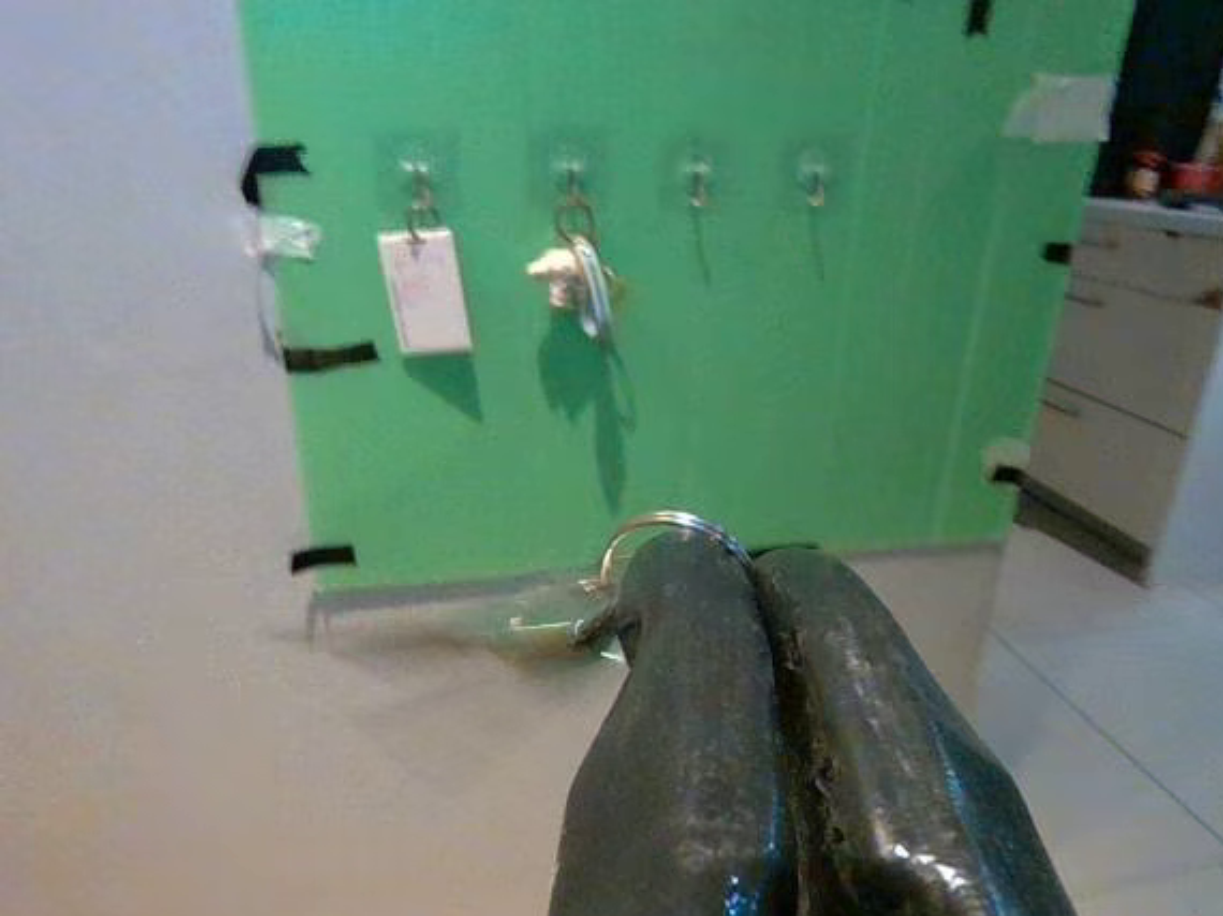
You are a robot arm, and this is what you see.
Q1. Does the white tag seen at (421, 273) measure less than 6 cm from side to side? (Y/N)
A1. Y

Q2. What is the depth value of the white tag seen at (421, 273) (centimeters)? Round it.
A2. 54 cm

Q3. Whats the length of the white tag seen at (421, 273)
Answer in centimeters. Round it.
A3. 7 cm

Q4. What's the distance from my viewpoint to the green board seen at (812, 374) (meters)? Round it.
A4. 0.64 m

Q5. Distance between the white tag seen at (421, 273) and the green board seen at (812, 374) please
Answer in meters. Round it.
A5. 0.28 m

